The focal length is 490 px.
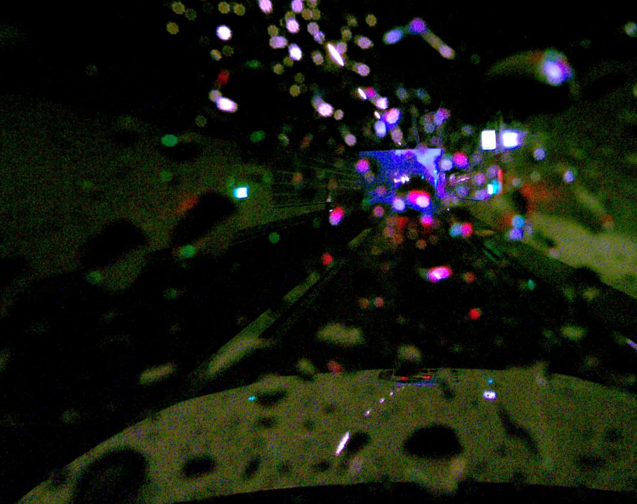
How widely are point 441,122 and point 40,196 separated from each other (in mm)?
22387

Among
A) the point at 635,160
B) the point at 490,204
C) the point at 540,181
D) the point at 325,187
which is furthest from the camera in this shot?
the point at 325,187

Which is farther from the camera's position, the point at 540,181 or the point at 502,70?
the point at 502,70

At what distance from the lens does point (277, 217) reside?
72.9 feet

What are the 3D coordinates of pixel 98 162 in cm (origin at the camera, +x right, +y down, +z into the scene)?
(-427, -178, 1056)

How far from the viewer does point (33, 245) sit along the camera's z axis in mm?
9141

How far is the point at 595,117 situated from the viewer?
21.5 feet

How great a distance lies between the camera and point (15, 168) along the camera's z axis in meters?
8.68

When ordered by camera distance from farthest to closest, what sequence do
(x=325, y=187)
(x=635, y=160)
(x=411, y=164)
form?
(x=325, y=187) → (x=411, y=164) → (x=635, y=160)

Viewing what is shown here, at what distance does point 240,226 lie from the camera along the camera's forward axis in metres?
18.0

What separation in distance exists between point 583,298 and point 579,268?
2037mm

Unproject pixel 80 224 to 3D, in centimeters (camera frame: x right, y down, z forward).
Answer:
(-432, -56, 1018)

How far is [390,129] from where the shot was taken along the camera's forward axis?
103ft

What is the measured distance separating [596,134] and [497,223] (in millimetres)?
9318

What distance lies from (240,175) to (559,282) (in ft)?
42.9

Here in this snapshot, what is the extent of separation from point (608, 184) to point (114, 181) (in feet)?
31.2

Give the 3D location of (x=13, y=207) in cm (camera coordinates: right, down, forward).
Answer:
(-466, -75, 869)

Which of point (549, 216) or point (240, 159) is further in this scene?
point (240, 159)

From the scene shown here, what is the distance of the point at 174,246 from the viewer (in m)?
13.4

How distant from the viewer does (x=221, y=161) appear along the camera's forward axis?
1631 cm

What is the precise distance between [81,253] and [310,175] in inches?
731

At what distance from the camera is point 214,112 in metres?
15.8

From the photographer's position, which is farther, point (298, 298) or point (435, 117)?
point (435, 117)
